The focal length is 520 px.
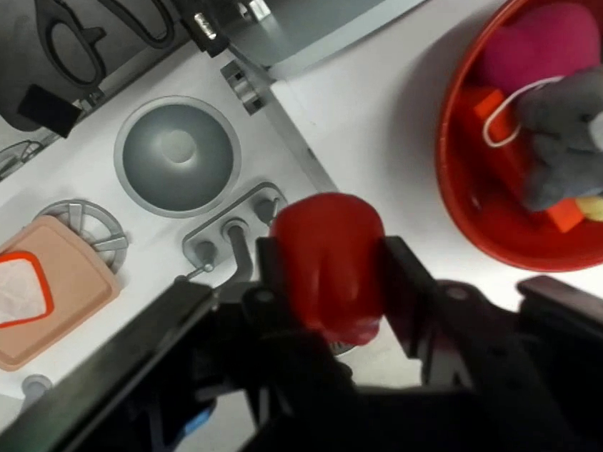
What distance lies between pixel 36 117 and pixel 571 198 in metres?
0.353

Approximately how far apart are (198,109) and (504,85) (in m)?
0.455

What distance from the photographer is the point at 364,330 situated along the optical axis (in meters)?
0.159

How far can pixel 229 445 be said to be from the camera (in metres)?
1.487

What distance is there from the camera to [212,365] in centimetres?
11.8

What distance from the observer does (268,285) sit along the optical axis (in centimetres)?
13.1

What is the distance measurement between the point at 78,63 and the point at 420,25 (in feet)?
0.788

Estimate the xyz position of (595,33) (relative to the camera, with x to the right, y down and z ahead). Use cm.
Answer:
(13.9, -9.2, 26.6)

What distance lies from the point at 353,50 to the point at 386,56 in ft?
0.061

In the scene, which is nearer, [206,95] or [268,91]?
[268,91]

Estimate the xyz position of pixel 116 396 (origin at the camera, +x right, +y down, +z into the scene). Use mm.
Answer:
(-32, 30, 89)

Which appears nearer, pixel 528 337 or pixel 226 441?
pixel 528 337

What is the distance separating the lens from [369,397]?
97mm

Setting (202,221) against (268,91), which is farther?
(202,221)

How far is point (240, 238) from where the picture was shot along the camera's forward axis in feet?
2.206

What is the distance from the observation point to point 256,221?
2.309 feet

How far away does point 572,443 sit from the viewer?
81 mm
